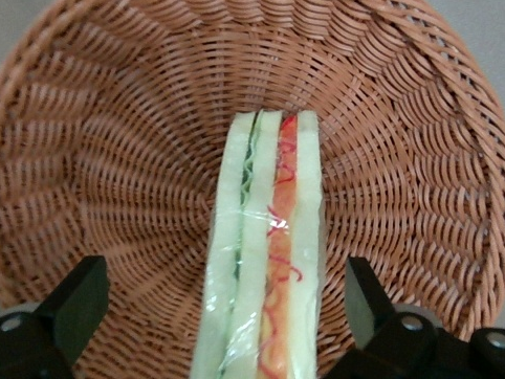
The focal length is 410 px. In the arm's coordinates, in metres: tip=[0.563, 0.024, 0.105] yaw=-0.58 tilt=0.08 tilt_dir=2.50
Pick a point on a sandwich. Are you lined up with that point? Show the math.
Sandwich: pixel (265, 244)
Spot straight below the gripper: (237, 238)
Offset right in the picture ≈ 0.013 m
Offset up in the picture ≈ -0.001 m
Picture right, in the arm's axes = (cos(yaw), sin(yaw)) = (cos(-0.58), sin(-0.58)) = (0.836, -0.548)
Picture up, in the arm's axes = (-sin(yaw), cos(yaw)) = (0.548, 0.836)
Move = offset right × picture right + offset up × picture up = 0.013 × (0.836, -0.548) + (-0.001) × (0.548, 0.836) = (0.010, -0.008) m
Goal = tip + move = (0.563, 0.024) + (0.010, -0.008) = (0.573, 0.016) m
Length of the move = √(0.010² + (-0.008)²) = 0.013 m
Lined up (within 0.02 m)? 0.013 < 0.02, so yes
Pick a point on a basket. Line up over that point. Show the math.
Basket: pixel (119, 86)
Spot straight below the gripper: (237, 238)
Offset right in the picture ≈ -0.080 m
Offset up in the picture ≈ 0.068 m
Picture right, in the arm's axes = (cos(yaw), sin(yaw)) = (cos(-0.58), sin(-0.58)) = (0.836, -0.548)
Picture up, in the arm's axes = (-sin(yaw), cos(yaw)) = (0.548, 0.836)
Move = offset right × picture right + offset up × picture up = -0.080 × (0.836, -0.548) + 0.068 × (0.548, 0.836) = (-0.030, 0.101) m
Goal = tip + move = (0.563, 0.024) + (-0.030, 0.101) = (0.533, 0.125) m
Length of the move = √((-0.030)² + 0.101²) = 0.105 m
Lined up before moving (within 0.02 m)? 0.105 ≥ 0.02, so no
